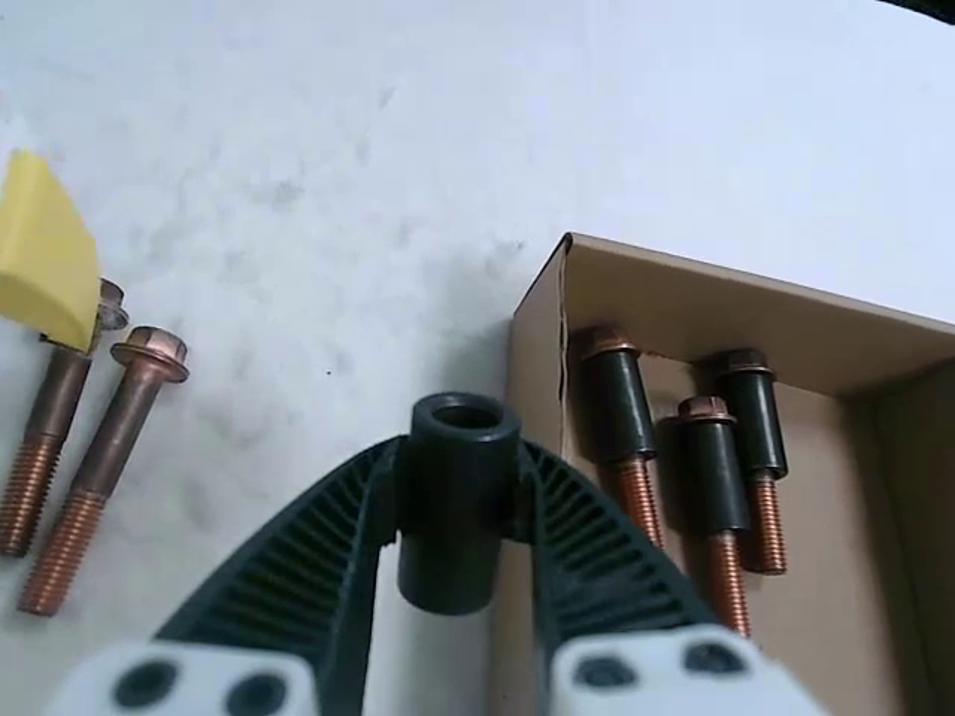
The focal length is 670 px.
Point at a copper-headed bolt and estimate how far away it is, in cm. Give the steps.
Pixel: (154, 354)
Endpoints: (57, 611), (162, 330)
Apparent span = √((162 − 57)² + (611 − 330)²) = 300 px
Real span ≈ 7.4 cm
Depth = focal length × real span ÷ apparent span = 670 × 7.4 ÷ 300 = 16.5 cm
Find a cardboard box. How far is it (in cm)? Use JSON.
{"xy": [857, 619], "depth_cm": 22.1}
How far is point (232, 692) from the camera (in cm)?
7.0
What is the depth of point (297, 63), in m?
0.264
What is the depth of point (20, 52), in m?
0.232
